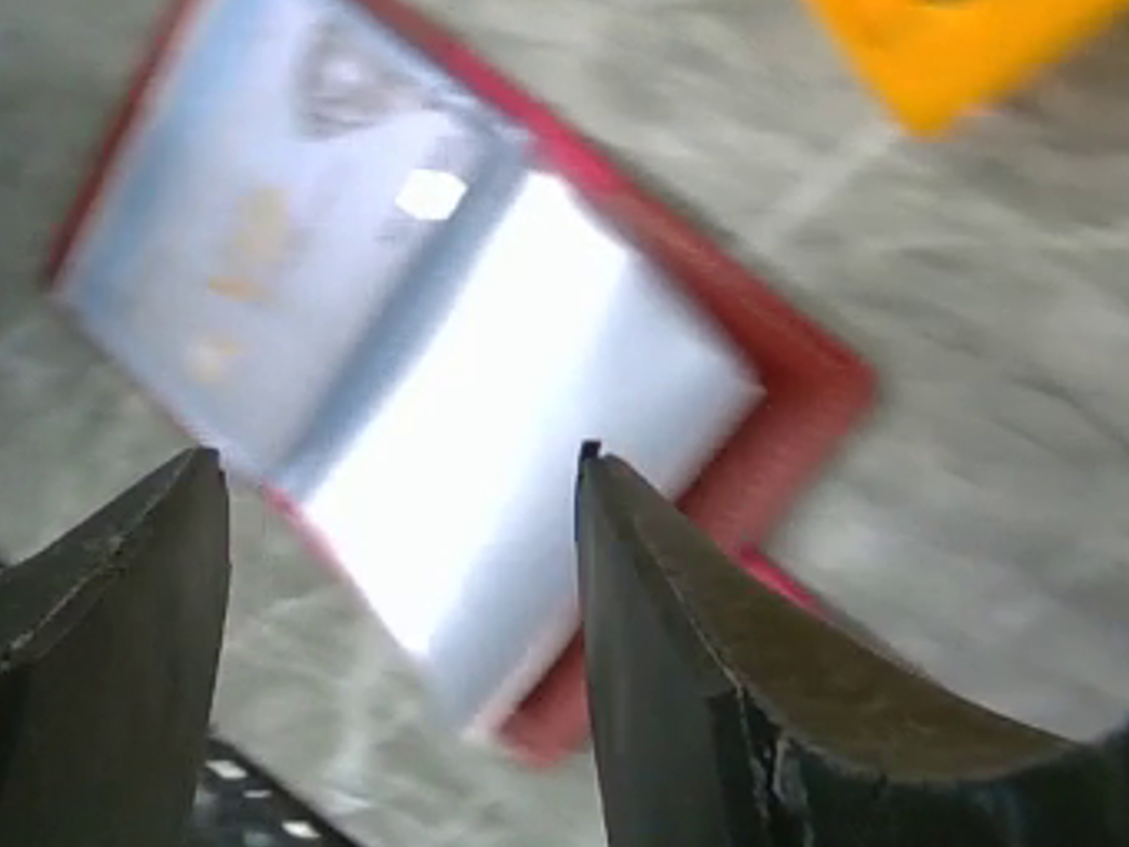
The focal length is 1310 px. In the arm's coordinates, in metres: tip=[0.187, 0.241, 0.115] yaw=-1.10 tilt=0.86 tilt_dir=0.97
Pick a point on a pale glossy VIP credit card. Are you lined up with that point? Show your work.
Pale glossy VIP credit card: at (300, 161)
Spot straight below the gripper: (676, 359)
Offset right in the picture ≈ -0.076 m
Offset up in the picture ≈ 0.033 m
Picture right, in the arm's axes = (cos(yaw), sin(yaw)) = (cos(-1.10), sin(-1.10)) = (0.454, -0.891)
Picture up, in the arm's axes = (-sin(yaw), cos(yaw)) = (0.891, 0.454)
Move = offset right * picture right + offset up * picture up = -0.076 * (0.454, -0.891) + 0.033 * (0.891, 0.454) = (-0.005, 0.083) m
Goal = tip + move = (0.187, 0.241) + (-0.005, 0.083) = (0.182, 0.324) m
Length of the move = sqrt((-0.005)^2 + 0.083^2) = 0.083 m
Lined up (within 0.02 m)? 0.083 >= 0.02, so no
